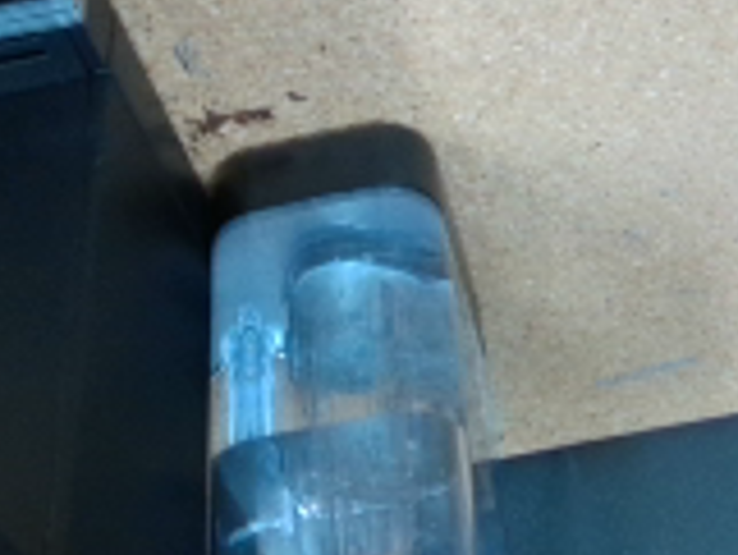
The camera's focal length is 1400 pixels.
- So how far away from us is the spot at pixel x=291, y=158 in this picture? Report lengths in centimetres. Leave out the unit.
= 46.7
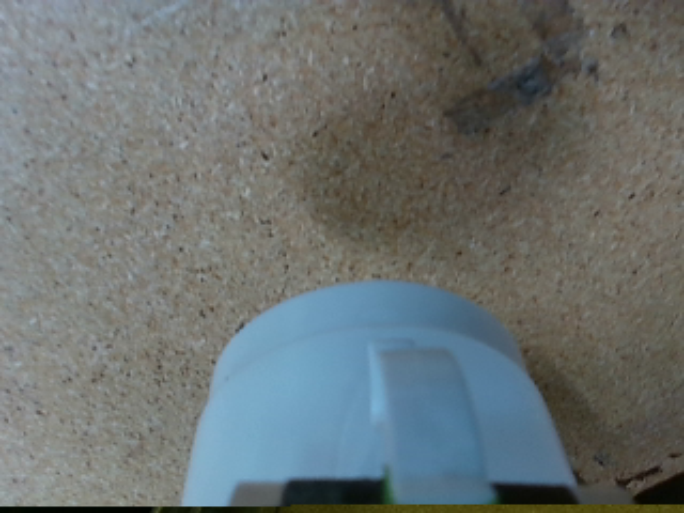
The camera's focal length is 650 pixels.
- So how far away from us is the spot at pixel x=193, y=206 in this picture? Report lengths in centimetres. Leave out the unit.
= 20.3
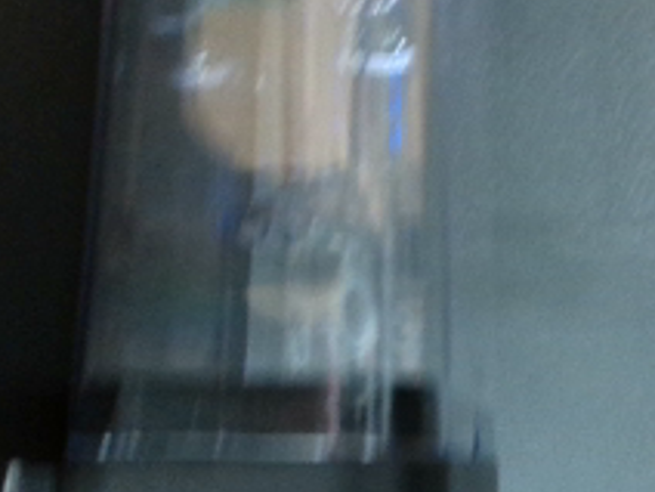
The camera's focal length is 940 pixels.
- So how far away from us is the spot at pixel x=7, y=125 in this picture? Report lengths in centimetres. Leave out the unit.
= 18.7
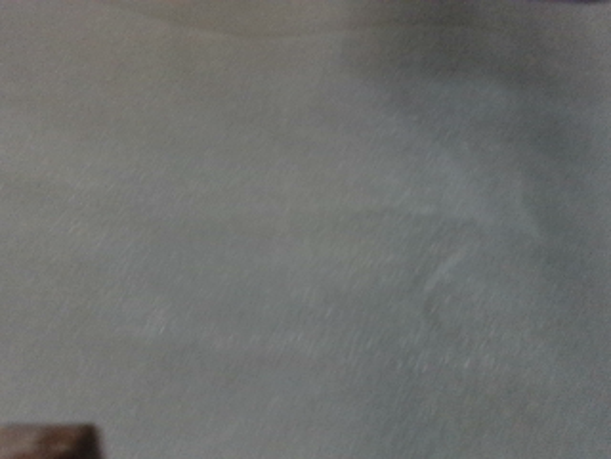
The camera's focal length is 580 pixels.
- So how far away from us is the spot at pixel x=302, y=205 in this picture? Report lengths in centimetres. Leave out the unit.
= 25.8
